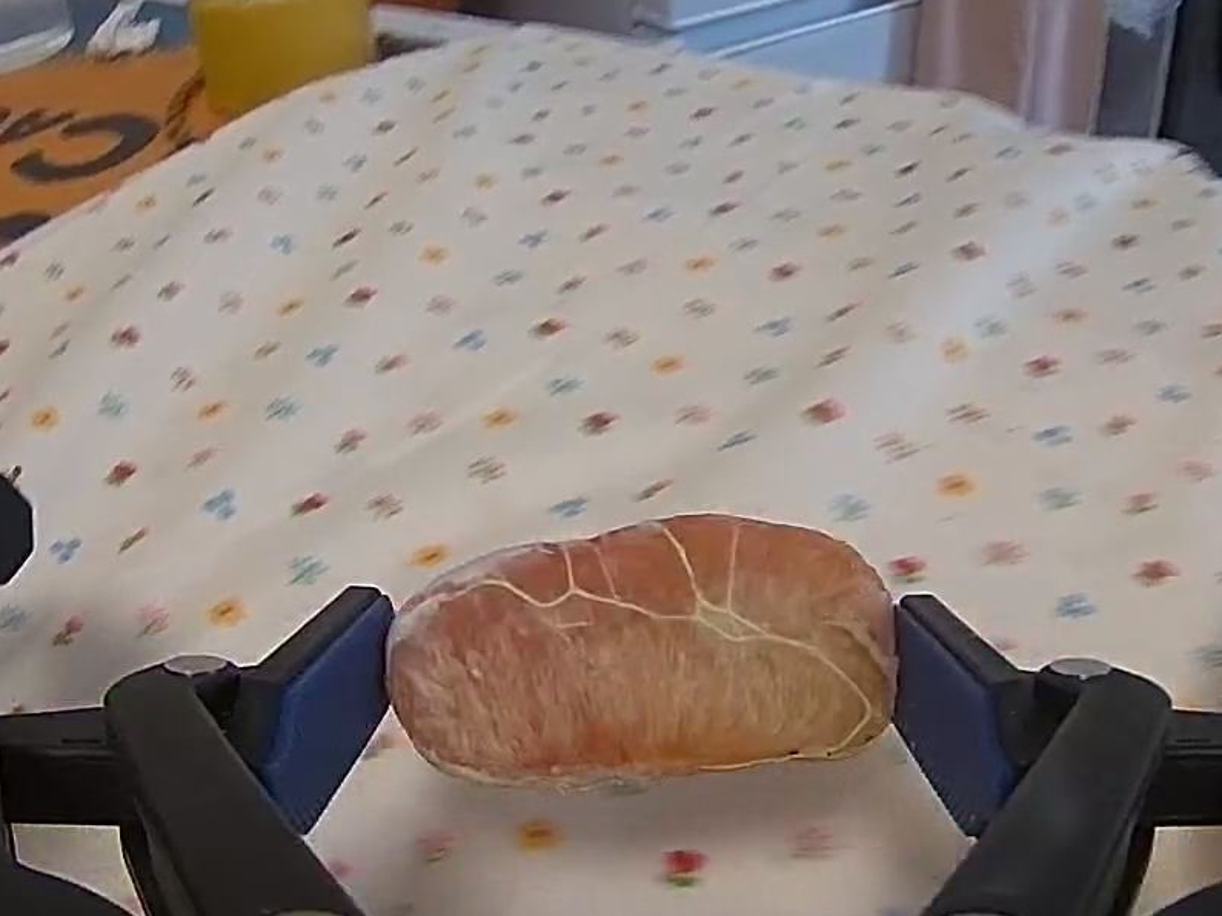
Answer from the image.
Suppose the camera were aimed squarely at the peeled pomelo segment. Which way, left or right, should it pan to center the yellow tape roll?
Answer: Left
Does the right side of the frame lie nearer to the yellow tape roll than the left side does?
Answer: No
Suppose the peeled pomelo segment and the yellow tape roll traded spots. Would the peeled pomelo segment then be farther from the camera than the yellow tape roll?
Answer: Yes
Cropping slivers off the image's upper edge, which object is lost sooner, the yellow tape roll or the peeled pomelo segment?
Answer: The yellow tape roll
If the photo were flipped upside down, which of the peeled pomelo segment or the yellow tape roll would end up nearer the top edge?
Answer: The peeled pomelo segment
